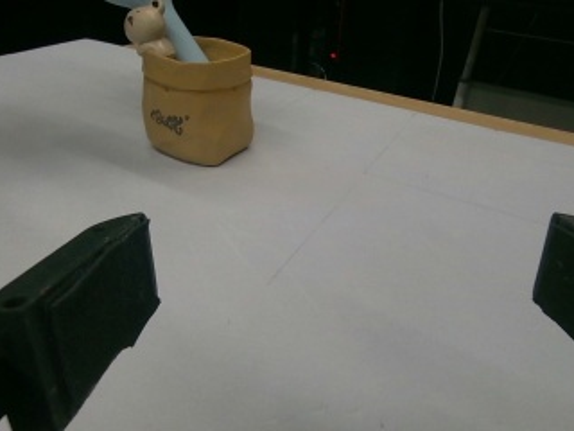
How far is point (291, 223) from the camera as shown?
24.1 cm

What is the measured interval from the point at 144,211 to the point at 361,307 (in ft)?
0.489

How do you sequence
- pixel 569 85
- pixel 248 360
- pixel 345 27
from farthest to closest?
pixel 345 27 > pixel 569 85 > pixel 248 360

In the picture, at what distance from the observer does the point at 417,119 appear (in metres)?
0.385

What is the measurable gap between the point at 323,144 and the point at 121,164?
0.527 ft

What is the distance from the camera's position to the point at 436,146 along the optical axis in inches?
13.11

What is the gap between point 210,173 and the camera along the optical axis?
0.290 m

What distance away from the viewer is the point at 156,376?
15.9 cm

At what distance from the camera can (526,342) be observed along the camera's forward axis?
0.169 metres

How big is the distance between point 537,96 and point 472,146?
1.400 meters

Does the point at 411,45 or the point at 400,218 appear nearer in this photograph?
the point at 400,218

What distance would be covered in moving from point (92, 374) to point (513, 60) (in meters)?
1.718

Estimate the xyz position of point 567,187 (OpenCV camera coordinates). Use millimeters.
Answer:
(210, -21, 277)

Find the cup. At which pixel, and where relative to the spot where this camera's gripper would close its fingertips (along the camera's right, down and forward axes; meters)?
(198, 99), offset (-0.075, -0.085, 0.156)

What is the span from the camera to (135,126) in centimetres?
35.7

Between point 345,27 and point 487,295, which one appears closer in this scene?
point 487,295

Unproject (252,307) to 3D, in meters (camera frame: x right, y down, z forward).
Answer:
(-0.016, 0.044, 0.188)

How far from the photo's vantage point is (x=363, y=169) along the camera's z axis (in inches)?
11.73
